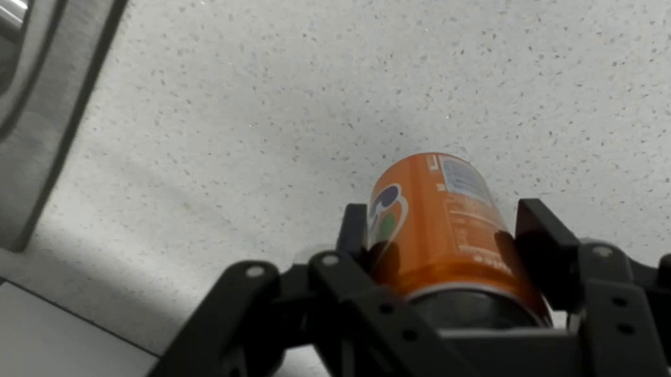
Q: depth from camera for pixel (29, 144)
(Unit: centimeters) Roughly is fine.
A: 34
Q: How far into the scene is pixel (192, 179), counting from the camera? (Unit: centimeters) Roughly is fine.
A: 34
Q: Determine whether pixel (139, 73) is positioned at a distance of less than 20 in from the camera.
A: Yes
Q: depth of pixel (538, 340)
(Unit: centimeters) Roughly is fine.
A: 9
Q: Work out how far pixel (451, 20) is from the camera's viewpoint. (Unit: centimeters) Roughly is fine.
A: 27
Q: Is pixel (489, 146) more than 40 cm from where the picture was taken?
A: No
